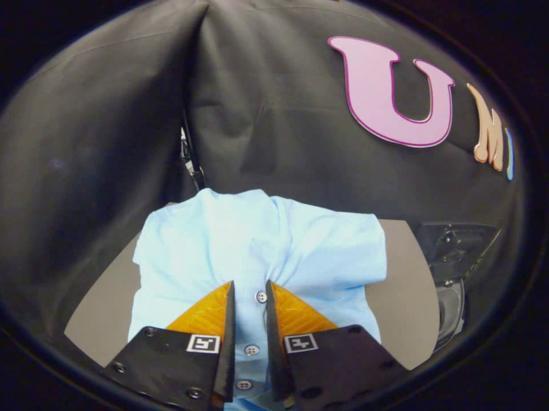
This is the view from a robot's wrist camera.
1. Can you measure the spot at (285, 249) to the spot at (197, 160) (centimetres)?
About 33.5 cm
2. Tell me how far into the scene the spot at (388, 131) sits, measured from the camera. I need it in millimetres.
About 316 mm
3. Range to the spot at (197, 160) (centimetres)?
About 38.7 cm
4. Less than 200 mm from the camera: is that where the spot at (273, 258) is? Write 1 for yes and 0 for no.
1
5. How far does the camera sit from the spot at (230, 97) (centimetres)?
About 31.1 cm
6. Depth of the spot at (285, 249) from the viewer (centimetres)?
About 15.6 cm
